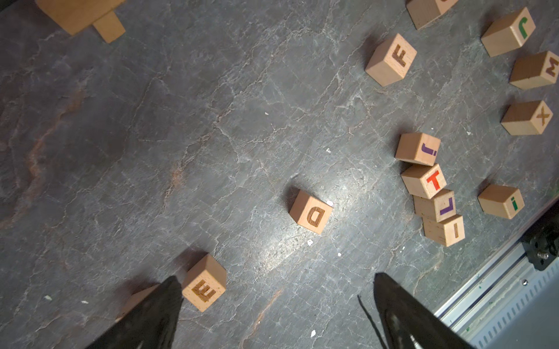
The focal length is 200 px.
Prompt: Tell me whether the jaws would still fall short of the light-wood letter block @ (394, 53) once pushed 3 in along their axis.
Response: Yes

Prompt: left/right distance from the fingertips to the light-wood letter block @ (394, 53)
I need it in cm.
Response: Right: 11.7 cm

